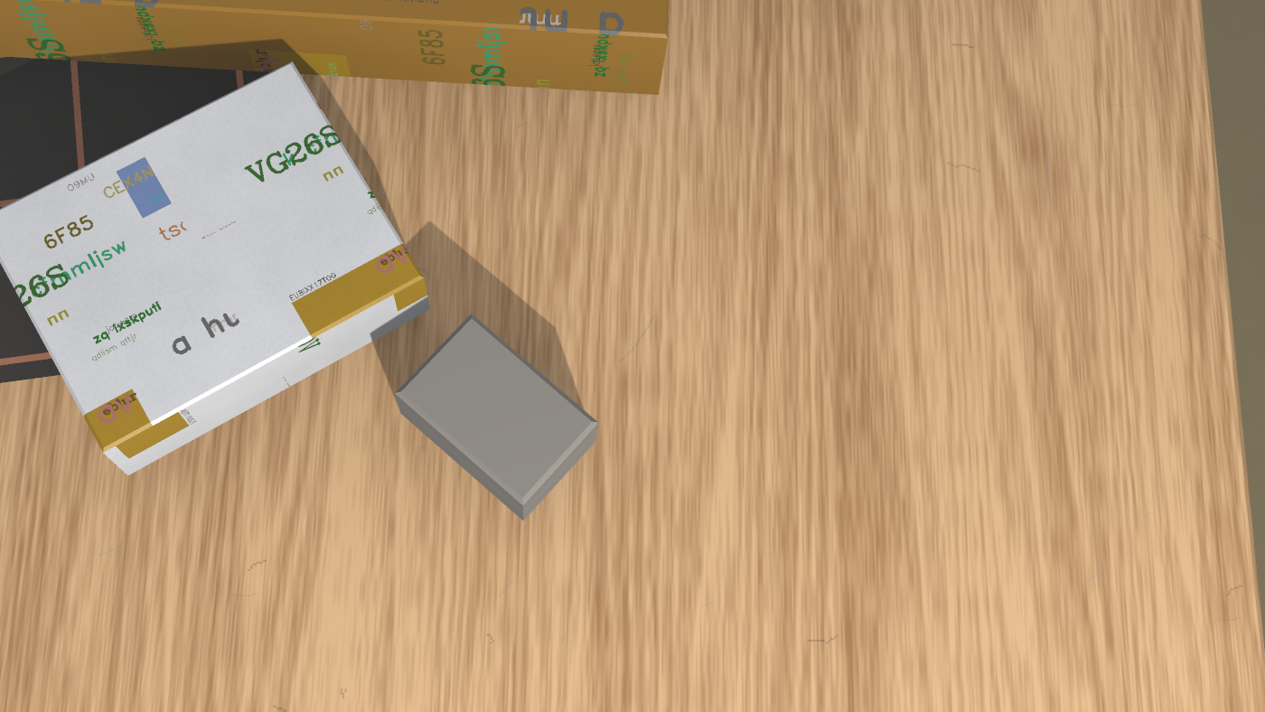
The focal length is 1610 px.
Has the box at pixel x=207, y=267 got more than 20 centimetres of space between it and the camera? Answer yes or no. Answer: Yes
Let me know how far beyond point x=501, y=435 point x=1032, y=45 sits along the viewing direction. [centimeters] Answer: 7
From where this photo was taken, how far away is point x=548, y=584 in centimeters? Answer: 41
